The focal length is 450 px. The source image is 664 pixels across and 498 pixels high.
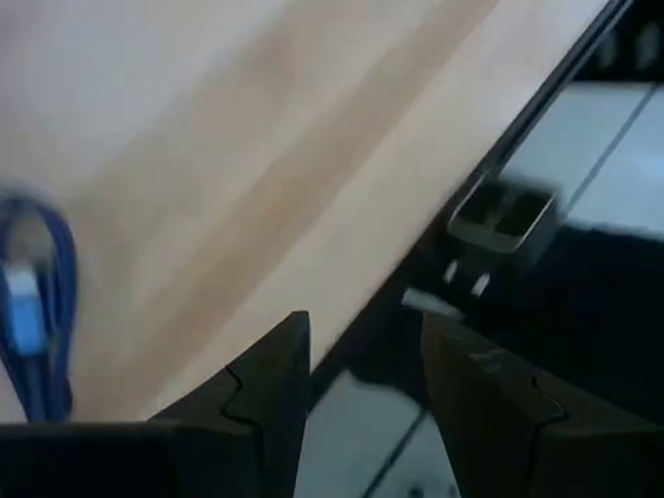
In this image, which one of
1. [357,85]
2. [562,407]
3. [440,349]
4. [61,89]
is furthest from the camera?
[357,85]

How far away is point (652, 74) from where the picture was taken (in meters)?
0.55

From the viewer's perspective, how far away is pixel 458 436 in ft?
0.28

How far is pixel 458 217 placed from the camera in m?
0.25

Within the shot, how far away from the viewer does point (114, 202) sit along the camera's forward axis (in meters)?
0.15

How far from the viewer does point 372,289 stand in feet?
0.80

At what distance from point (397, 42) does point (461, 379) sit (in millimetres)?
174

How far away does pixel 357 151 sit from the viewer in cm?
21.0

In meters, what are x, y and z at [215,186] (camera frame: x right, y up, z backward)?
(-0.044, 0.024, -0.170)

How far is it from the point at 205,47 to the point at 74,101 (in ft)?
0.15

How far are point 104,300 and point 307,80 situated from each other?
0.12 metres

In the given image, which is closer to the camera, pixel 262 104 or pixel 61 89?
pixel 61 89

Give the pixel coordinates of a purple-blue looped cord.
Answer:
(25, 299)

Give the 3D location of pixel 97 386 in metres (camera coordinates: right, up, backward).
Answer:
(-0.086, -0.050, -0.162)

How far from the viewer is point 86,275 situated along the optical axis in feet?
0.49

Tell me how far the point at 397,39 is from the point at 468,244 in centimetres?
10.8

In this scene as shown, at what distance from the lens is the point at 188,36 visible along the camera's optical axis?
14.9 cm

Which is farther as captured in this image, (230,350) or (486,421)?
(230,350)
